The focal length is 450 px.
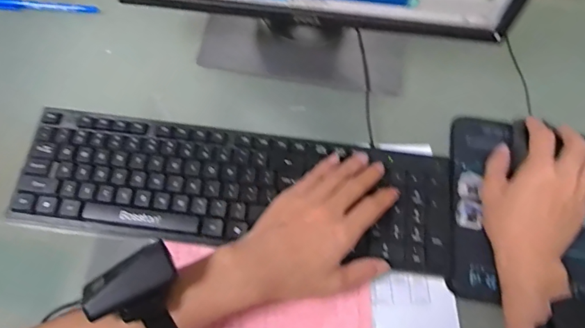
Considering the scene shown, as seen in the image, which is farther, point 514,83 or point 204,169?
point 514,83

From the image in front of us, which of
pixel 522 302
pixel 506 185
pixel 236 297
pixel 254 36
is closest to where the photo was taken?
pixel 236 297

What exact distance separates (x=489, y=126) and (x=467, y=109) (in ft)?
0.099

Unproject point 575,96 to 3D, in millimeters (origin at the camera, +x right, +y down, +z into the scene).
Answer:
(483, -115, 807)

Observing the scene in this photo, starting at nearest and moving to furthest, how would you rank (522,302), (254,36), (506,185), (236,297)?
1. (236,297)
2. (522,302)
3. (506,185)
4. (254,36)

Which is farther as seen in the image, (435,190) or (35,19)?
(35,19)

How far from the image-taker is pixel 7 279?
0.459 m

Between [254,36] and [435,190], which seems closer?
[435,190]

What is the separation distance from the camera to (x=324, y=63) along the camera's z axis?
21.95 inches

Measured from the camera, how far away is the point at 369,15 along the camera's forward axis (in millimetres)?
472

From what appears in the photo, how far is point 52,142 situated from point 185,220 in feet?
0.545

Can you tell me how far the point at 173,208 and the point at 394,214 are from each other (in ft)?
0.709

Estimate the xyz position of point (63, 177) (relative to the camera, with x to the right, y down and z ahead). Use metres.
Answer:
(-0.231, 0.014, 0.444)

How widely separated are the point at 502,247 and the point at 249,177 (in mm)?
248

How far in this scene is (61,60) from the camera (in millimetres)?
544

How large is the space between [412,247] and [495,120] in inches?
7.58

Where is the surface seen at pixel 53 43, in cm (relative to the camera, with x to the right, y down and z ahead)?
(-29.9, -15.1, 54.9)

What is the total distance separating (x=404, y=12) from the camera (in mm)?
464

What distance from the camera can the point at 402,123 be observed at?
530 millimetres

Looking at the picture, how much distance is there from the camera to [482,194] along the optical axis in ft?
1.558

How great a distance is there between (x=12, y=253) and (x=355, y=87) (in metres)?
0.429

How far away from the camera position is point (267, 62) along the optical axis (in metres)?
0.547

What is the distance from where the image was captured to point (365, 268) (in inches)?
16.34
